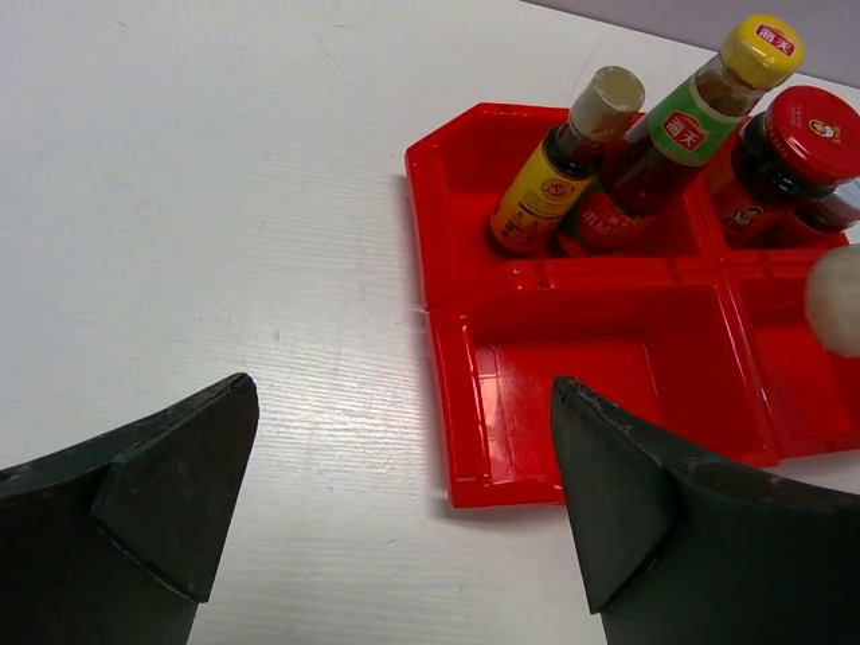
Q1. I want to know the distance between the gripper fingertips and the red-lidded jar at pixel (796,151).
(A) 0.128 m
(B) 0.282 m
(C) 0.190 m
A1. (B)

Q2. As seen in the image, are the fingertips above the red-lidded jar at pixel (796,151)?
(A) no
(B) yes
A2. (A)

